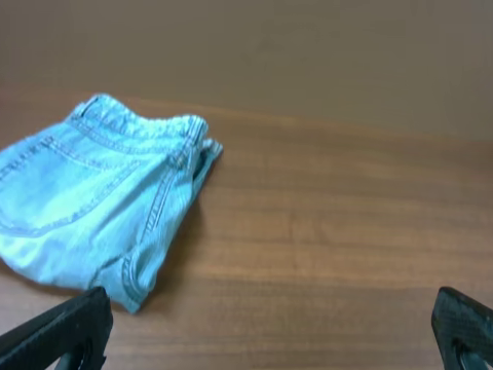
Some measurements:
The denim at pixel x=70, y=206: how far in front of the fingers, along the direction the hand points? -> 19.8 cm
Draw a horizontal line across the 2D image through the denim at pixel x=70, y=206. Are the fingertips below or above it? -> below
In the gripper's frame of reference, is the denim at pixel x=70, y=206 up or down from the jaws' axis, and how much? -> 8.1 cm down
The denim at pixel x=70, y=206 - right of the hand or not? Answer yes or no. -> no
